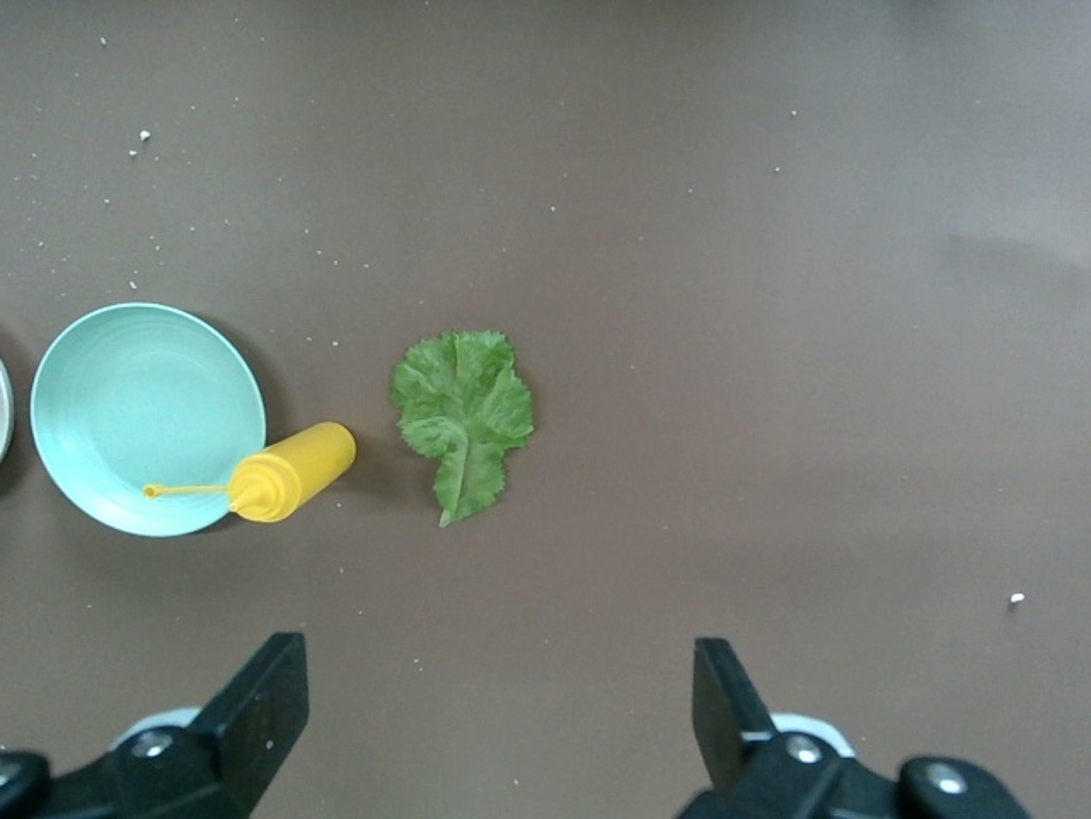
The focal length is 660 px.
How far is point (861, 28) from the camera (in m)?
0.52
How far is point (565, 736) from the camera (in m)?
0.61
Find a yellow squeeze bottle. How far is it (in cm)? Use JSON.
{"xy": [294, 473], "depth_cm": 44.1}
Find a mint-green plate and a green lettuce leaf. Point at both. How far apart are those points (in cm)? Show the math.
Mint-green plate: pixel (135, 410), depth ≈ 56.9 cm
Green lettuce leaf: pixel (461, 413), depth ≈ 55.9 cm
Offset across the image ≈ 28.5 cm
Depth offset = 56.9 - 55.9 = 1.0 cm
Distance = √(offset across the image² + depth offset²) = √(28.5² + 1.0²) = 28.5 cm
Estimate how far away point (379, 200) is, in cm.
54.5
